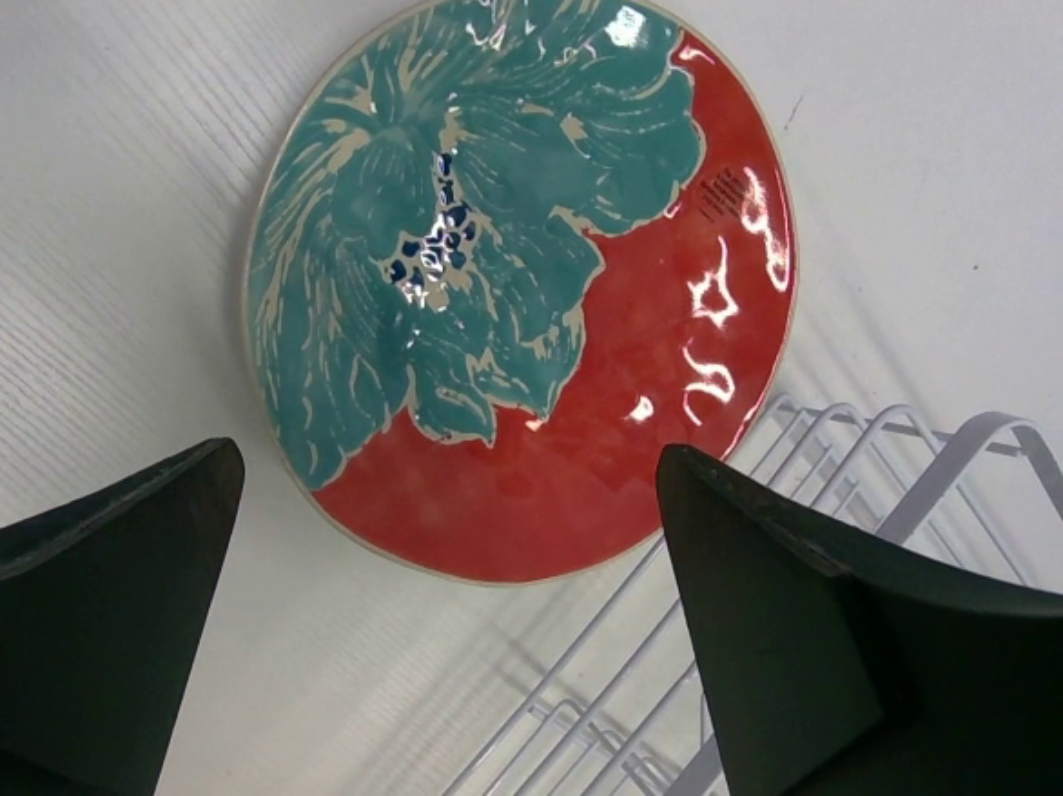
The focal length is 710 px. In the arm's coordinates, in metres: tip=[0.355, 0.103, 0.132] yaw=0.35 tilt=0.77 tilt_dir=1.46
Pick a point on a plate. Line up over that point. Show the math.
Plate: at (521, 280)
Going straight down, the gripper lands at: (342, 364)
Gap right in the picture ≈ 0.067 m
Gap up in the picture ≈ 0.027 m
Picture right, in the arm's axes = (cos(yaw), sin(yaw)) = (cos(0.35), sin(0.35)) = (0.939, 0.343)
Picture up, in the arm's axes = (-sin(yaw), cos(yaw)) = (-0.343, 0.939)
Move = gap right * picture right + gap up * picture up = 0.067 * (0.939, 0.343) + 0.027 * (-0.343, 0.939) = (0.054, 0.048) m
New position = tip + move = (0.355, 0.103) + (0.054, 0.048) = (0.409, 0.151) m
Length of the move = sqrt(0.054^2 + 0.048^2) = 0.072 m
Already lined up (within 0.02 m)? 0.072 >= 0.02, so no
